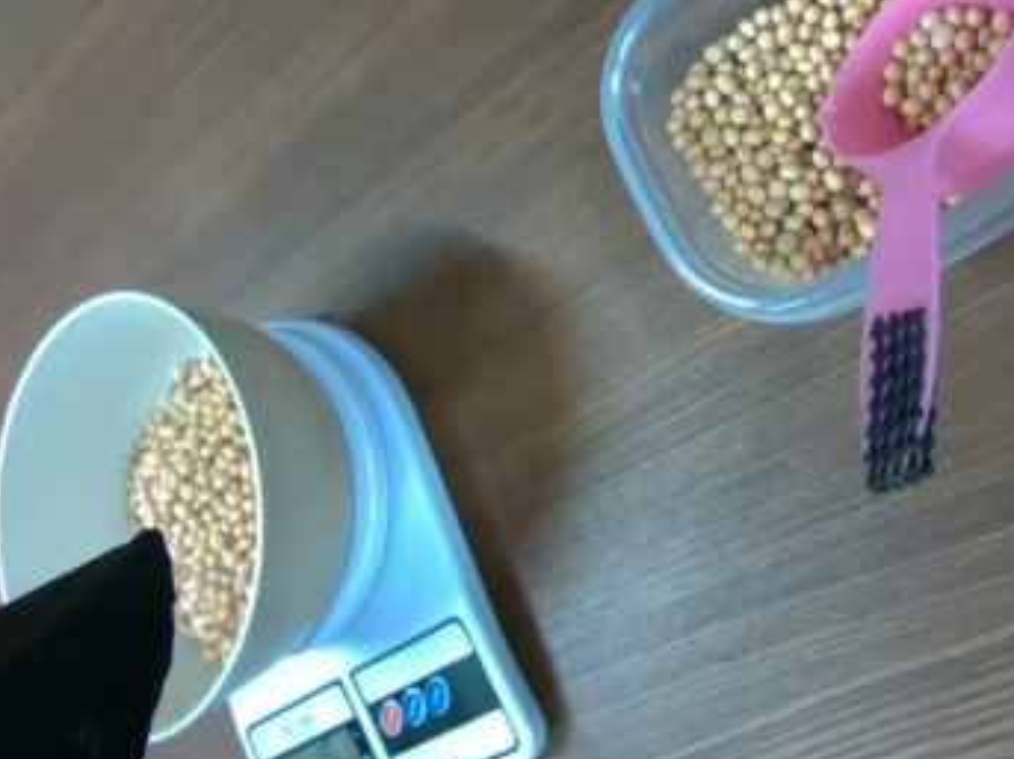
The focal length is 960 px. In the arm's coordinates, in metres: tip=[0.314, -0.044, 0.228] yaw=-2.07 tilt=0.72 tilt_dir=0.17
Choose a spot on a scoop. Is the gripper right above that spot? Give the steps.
Scoop: pixel (932, 163)
Where the gripper would land: (905, 476)
Offset right in the picture: about -0.001 m
Offset up in the picture: about 0.073 m
Picture right, in the arm's axes = (cos(yaw), sin(yaw)) = (cos(-2.07), sin(-2.07)) = (-0.479, -0.878)
Picture up, in the arm's axes = (-sin(yaw), cos(yaw)) = (0.878, -0.479)
Move = offset right * picture right + offset up * picture up = -0.001 * (-0.479, -0.878) + 0.073 * (0.878, -0.479) = (0.065, -0.034) m
New position = tip + move = (0.314, -0.044) + (0.065, -0.034) = (0.379, -0.078) m
Length of the move = sqrt(0.065^2 + (-0.034)^2) = 0.073 m
Lined up (within 0.02 m)? 0.073 >= 0.02, so no
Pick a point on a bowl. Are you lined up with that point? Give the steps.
Bowl: pixel (110, 352)
Where the gripper would land: (905, 476)
Offset right in the picture: about -0.343 m
Offset up in the picture: about 0.023 m
Picture right, in the arm's axes = (cos(yaw), sin(yaw)) = (cos(-2.07), sin(-2.07)) = (-0.479, -0.878)
Picture up, in the arm's axes = (-sin(yaw), cos(yaw)) = (0.878, -0.479)
Move = offset right * picture right + offset up * picture up = -0.343 * (-0.479, -0.878) + 0.023 * (0.878, -0.479) = (0.184, 0.290) m
New position = tip + move = (0.314, -0.044) + (0.184, 0.290) = (0.498, 0.246) m
Length of the move = sqrt(0.184^2 + 0.290^2) = 0.343 m
Lined up (within 0.02 m)? 0.343 >= 0.02, so no
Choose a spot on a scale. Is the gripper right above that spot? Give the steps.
Scale: pixel (394, 701)
Where the gripper would land: (905, 476)
Offset right in the picture: about -0.235 m
Offset up in the picture: about -0.118 m
Picture right, in the arm's axes = (cos(yaw), sin(yaw)) = (cos(-2.07), sin(-2.07)) = (-0.479, -0.878)
Picture up, in the arm's axes = (-sin(yaw), cos(yaw)) = (0.878, -0.479)
Move = offset right * picture right + offset up * picture up = -0.235 * (-0.479, -0.878) + (-0.118) * (0.878, -0.479) = (0.009, 0.263) m
New position = tip + move = (0.314, -0.044) + (0.009, 0.263) = (0.323, 0.219) m
Length of the move = sqrt(0.009^2 + 0.263^2) = 0.263 m
Lined up (within 0.02 m)? 0.263 >= 0.02, so no
